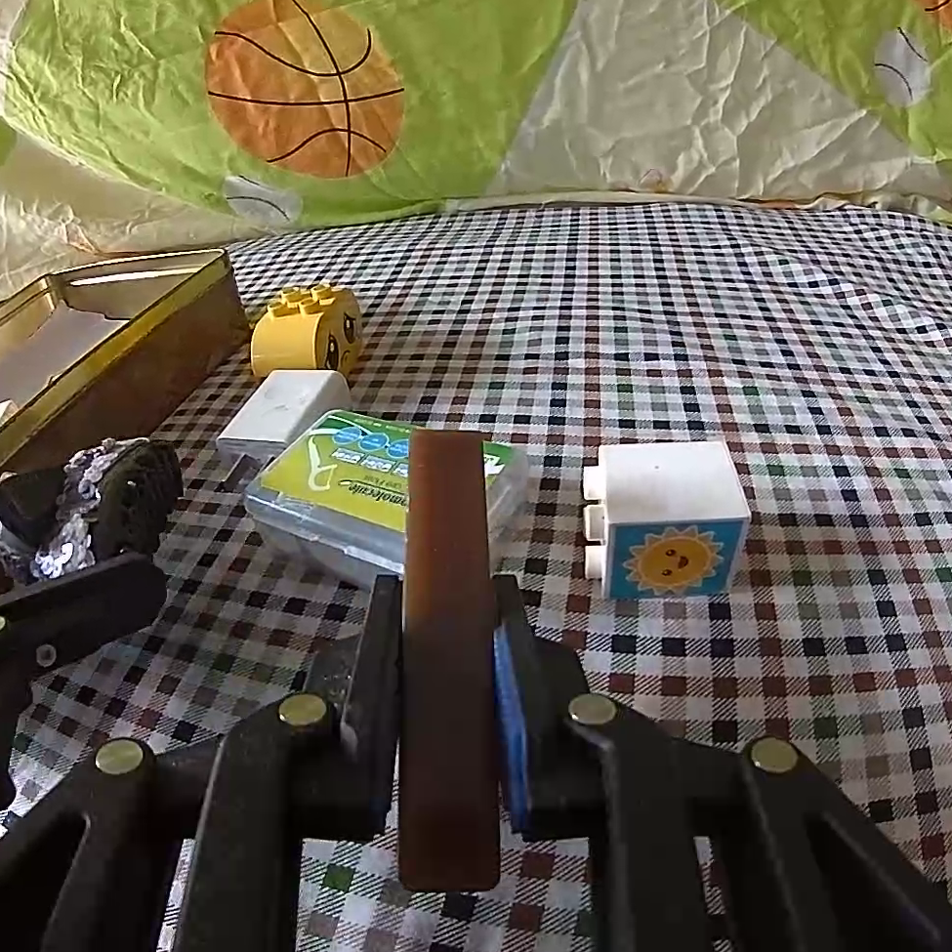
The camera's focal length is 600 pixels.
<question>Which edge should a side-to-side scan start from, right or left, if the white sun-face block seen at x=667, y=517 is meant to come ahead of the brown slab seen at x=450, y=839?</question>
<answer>Right.</answer>
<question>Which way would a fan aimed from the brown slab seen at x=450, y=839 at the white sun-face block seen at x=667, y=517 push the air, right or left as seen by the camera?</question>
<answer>Right.</answer>
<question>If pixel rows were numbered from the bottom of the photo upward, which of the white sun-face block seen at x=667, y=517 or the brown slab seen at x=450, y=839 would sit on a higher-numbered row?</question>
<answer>The white sun-face block.</answer>
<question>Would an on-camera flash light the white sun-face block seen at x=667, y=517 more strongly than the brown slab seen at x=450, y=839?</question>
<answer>No.</answer>
